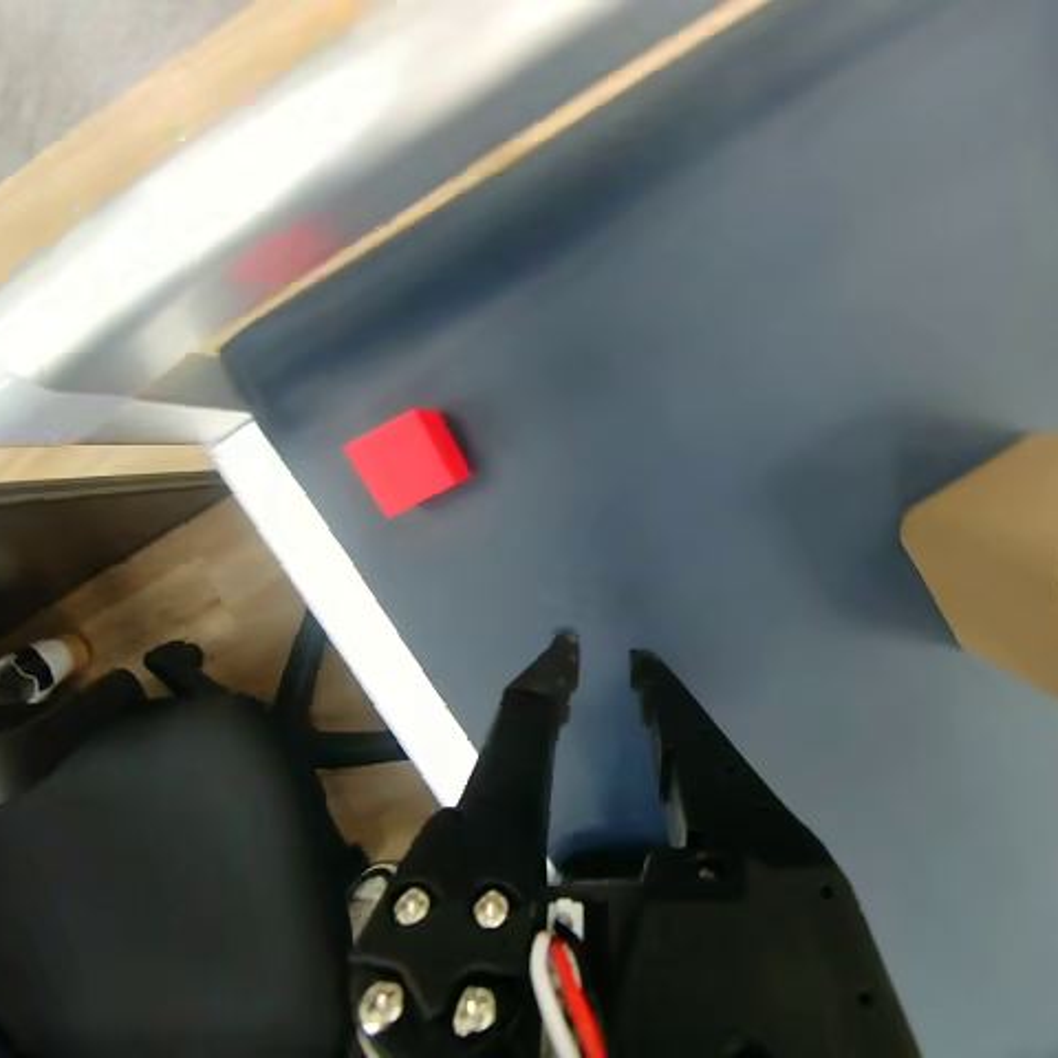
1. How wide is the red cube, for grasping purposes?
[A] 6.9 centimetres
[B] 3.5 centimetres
B
